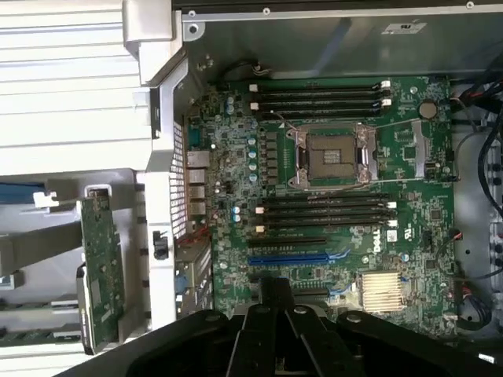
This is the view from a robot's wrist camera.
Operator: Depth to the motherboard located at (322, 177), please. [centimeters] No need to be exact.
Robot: About 35 cm.
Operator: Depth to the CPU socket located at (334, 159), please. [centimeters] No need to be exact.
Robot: About 35 cm.
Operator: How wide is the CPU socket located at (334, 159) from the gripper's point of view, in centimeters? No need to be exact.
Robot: About 9 cm.
